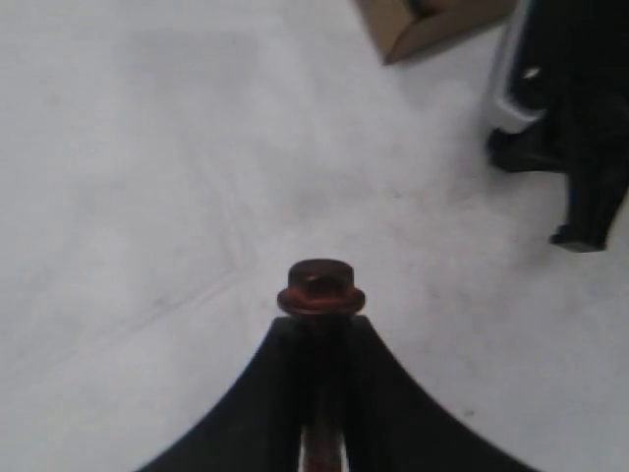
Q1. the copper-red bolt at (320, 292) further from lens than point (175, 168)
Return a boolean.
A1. False

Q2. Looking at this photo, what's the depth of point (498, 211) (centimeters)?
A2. That's 35.0 cm.

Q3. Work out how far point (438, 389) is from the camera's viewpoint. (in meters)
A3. 0.318 m from the camera.

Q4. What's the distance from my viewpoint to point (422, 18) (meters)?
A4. That's 0.329 m.

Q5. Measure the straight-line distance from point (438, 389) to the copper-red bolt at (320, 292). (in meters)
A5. About 0.248 m apart.

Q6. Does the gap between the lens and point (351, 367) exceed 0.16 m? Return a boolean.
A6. False

